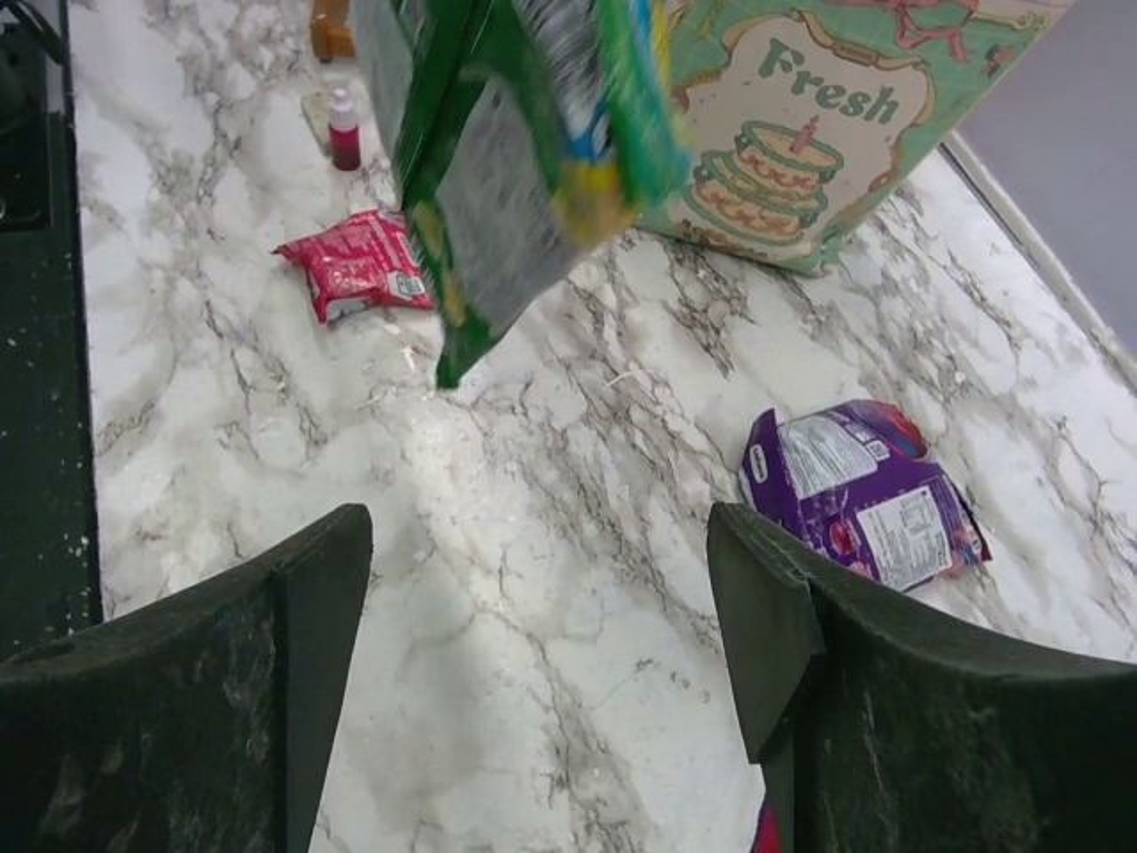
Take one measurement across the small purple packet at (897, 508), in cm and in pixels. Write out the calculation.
Actual span: about 15.8 cm
Edges: (762, 415), (977, 563)
Apparent span = sqrt((977 - 762)^2 + (563 - 415)^2) = 261 px
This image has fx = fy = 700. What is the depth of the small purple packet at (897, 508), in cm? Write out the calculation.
Depth = focal length * actual span / apparent span = 700 * 15.8 / 261 = 42.4 cm
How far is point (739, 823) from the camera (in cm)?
33.8
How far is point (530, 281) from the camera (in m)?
0.17
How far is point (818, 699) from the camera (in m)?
0.09
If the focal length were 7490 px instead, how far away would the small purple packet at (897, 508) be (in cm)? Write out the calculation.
Depth = focal length * actual span / apparent span = 7490 * 15.8 / 261 = 453.4 cm
